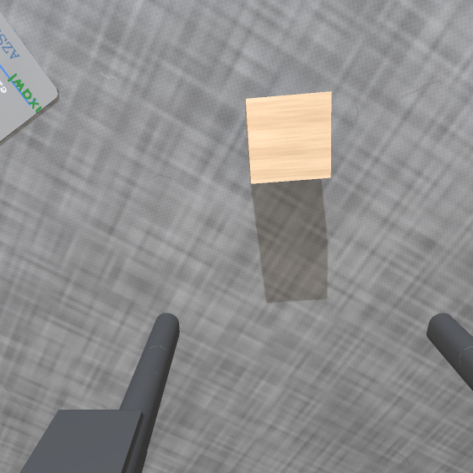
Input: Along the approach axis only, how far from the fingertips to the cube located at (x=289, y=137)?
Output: 0.048 meters.
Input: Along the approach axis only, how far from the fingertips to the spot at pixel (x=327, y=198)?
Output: 0.079 meters.
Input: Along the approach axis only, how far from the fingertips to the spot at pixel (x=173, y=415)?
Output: 0.073 meters.
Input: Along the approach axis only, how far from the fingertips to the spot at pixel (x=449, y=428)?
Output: 0.071 meters.
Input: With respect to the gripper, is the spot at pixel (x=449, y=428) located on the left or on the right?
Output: Right.
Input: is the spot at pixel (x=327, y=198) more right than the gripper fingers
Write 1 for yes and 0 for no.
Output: 1
